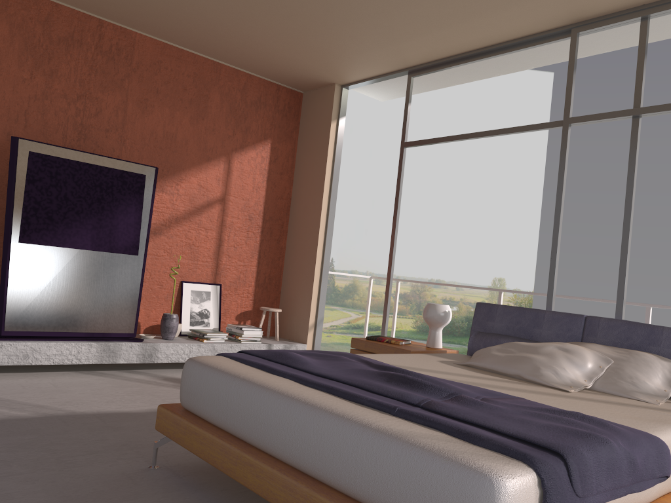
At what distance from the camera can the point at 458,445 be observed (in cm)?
174

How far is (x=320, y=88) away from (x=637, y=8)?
11.2 feet

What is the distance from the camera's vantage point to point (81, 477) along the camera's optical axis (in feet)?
8.63

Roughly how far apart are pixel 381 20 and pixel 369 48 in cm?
61

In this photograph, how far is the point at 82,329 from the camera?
484 centimetres

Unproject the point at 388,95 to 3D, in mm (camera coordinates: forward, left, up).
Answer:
(6647, -603, 1788)

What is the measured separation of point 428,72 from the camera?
18.3 ft

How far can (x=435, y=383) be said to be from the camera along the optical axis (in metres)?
2.56

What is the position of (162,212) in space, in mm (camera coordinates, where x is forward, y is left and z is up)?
(5769, 1714, 387)

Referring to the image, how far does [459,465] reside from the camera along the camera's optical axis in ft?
5.28

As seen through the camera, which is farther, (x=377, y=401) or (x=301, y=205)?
(x=301, y=205)

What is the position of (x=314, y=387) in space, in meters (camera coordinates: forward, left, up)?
(2.36, 0.08, -0.55)

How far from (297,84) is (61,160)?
9.31 feet

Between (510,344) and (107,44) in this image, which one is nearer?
(510,344)

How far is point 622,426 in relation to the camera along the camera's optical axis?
2177mm

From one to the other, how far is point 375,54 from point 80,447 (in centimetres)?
416

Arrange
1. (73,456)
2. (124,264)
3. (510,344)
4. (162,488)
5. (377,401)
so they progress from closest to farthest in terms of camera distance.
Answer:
(377,401) < (162,488) < (73,456) < (510,344) < (124,264)

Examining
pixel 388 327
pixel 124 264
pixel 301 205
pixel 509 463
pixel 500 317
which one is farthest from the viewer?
pixel 388 327

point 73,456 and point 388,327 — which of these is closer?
point 73,456

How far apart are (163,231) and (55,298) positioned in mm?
1348

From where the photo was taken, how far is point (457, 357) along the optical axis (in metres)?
3.96

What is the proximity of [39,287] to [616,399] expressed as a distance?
416 cm

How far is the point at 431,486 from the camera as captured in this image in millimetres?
1644
